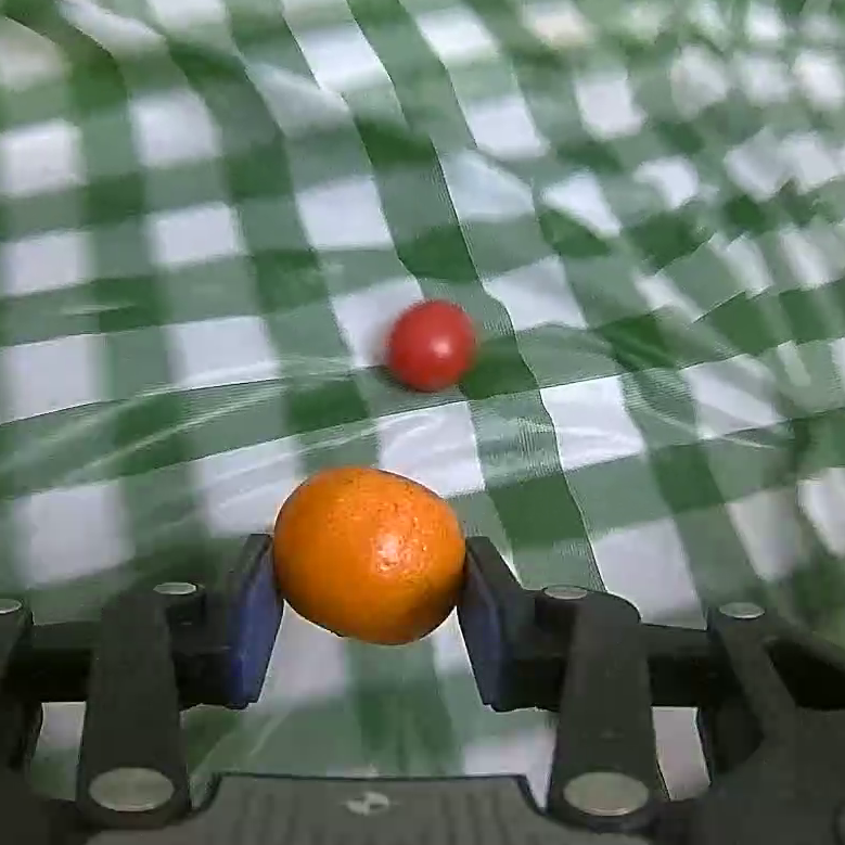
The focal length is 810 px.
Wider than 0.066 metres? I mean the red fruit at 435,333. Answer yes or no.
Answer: no
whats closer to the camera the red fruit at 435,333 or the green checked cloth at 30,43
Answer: Between the red fruit at 435,333 and the green checked cloth at 30,43, the one more in the foreground is the red fruit.
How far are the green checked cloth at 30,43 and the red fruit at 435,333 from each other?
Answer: The distance separating the green checked cloth at 30,43 and the red fruit at 435,333 is roughly 222 millimetres.
